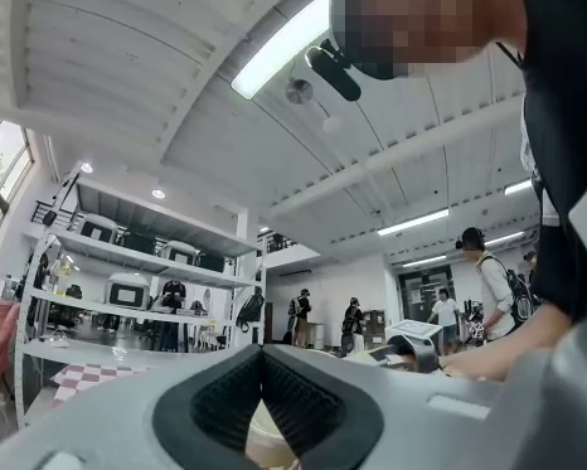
Relative to the camera, pixel column 306, row 165 sits at a depth of 2.6m.
From the camera, pixel column 297, row 226 is more distant than pixel column 330, row 88 by 2.5m.
Looking through the camera, pixel column 388, row 323 is about 4.7m away.
The z-distance from the camera to pixel column 418, row 261 is 6.0m.
Pixel column 374, row 321 sits 4.8m from the camera.
Pixel column 392, row 165 has a depth from the camera of 2.4m.
The distance from pixel column 392, row 165 to pixel column 297, row 226 is 2.2m.
